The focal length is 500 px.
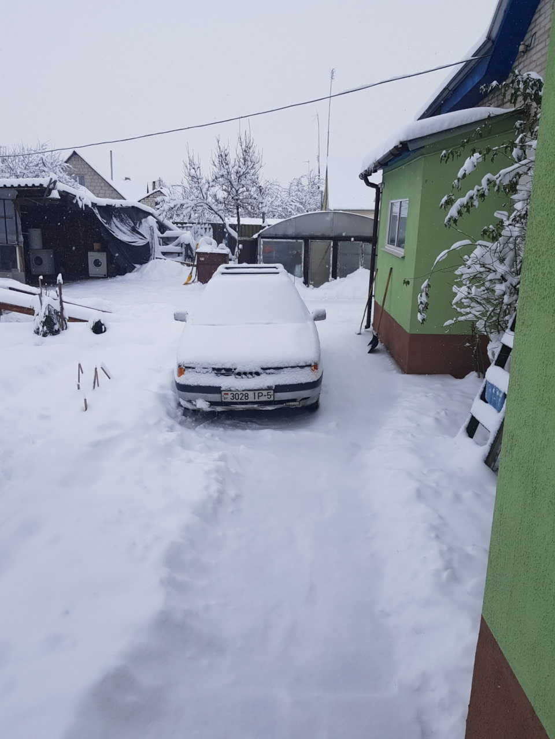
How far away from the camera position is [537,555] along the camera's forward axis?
4.81ft

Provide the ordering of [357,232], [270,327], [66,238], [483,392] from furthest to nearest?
[66,238] > [357,232] > [270,327] > [483,392]

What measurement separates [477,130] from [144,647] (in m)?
5.53

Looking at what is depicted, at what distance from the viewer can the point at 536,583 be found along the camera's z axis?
1.47 metres

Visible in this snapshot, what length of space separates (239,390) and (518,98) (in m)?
5.09

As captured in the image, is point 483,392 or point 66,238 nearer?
point 483,392

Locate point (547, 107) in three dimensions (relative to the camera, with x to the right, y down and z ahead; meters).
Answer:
(0.80, -0.78, 1.48)

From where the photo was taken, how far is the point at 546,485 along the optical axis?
4.70ft

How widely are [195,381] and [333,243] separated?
525 inches

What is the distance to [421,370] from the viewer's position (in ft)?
23.2

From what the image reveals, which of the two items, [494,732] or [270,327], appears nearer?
[494,732]

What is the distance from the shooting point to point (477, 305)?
5.63 m

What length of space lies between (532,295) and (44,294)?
9.10 m

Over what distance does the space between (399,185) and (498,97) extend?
1773mm

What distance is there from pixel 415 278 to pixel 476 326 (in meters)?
1.21

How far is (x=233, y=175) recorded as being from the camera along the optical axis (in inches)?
997

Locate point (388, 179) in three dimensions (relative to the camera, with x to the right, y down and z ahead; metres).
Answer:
(2.06, -3.54, 9.26)

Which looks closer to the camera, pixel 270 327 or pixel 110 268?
pixel 270 327

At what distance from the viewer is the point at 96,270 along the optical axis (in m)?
21.3

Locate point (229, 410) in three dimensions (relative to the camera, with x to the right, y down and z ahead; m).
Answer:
(-0.53, 0.45, 5.46)

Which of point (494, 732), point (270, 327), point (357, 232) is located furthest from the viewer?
point (357, 232)

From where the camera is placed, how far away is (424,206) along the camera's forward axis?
6.61m

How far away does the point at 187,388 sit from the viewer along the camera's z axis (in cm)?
536
